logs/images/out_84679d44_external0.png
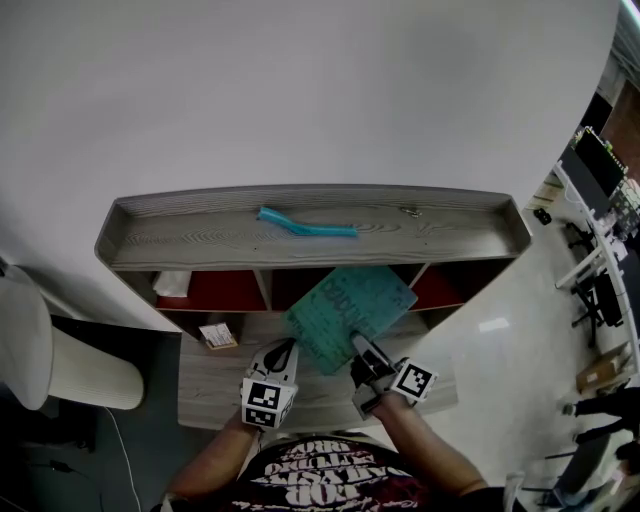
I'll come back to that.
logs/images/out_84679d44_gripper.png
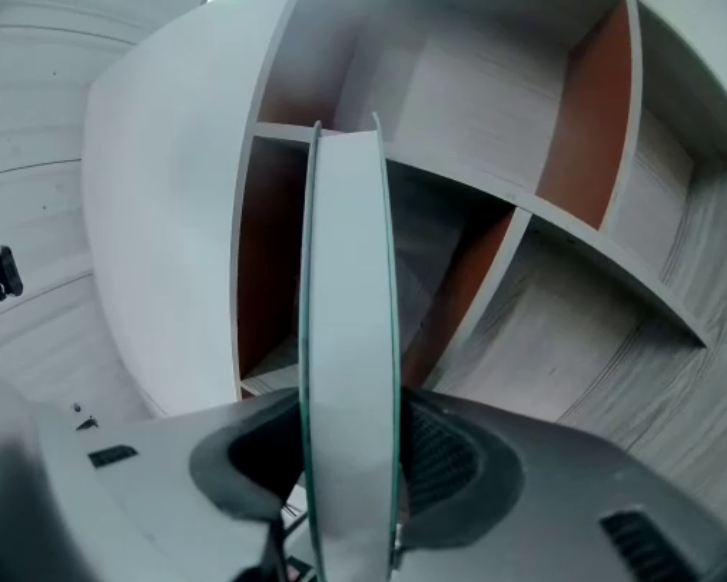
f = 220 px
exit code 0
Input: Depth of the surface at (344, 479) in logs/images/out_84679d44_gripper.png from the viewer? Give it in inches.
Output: about 2.9 in
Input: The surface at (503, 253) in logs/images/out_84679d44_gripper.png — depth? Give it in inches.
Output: about 5.1 in
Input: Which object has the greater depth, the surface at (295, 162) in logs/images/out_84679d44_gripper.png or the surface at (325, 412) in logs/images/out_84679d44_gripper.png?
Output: the surface at (295, 162) in logs/images/out_84679d44_gripper.png
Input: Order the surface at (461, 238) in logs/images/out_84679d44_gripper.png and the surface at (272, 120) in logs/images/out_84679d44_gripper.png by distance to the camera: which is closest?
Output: the surface at (272, 120) in logs/images/out_84679d44_gripper.png
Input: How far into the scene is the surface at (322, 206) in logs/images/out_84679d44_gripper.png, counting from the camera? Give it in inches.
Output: about 3.9 in
